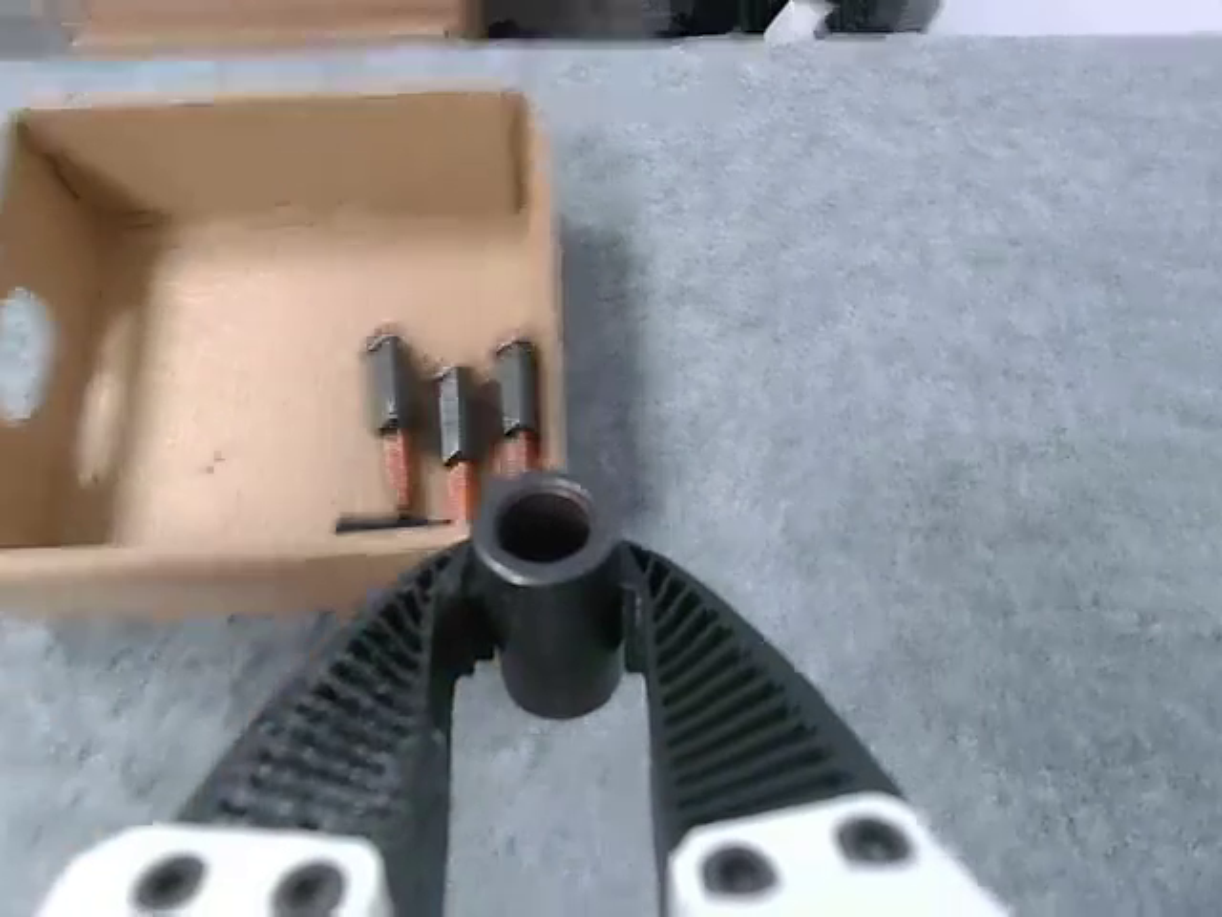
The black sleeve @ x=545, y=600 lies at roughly 11.5 centimeters from the camera.
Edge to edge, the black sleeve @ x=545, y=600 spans 1.9 centimeters.
